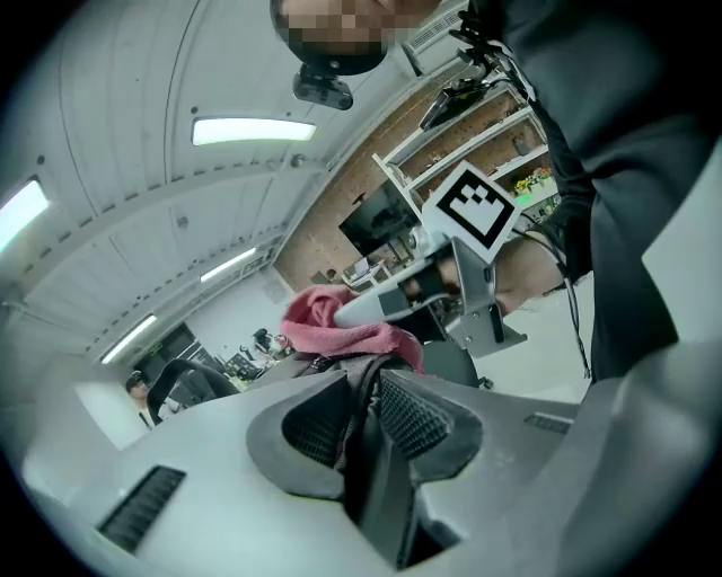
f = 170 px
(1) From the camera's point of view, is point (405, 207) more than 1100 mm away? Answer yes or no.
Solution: Yes.
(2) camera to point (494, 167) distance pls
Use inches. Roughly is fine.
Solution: 67 in.
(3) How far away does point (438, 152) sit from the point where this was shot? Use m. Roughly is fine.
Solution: 1.94 m.
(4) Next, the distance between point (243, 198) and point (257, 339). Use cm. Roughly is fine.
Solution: 225 cm.
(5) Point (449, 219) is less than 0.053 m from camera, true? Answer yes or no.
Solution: No.
